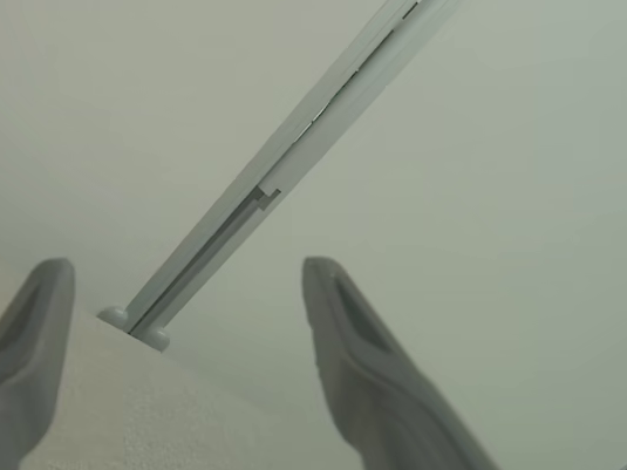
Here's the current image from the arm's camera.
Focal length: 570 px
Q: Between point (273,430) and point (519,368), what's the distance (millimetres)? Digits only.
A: 613
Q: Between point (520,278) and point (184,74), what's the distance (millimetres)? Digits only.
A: 592
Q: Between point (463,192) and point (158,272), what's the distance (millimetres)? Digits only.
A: 423
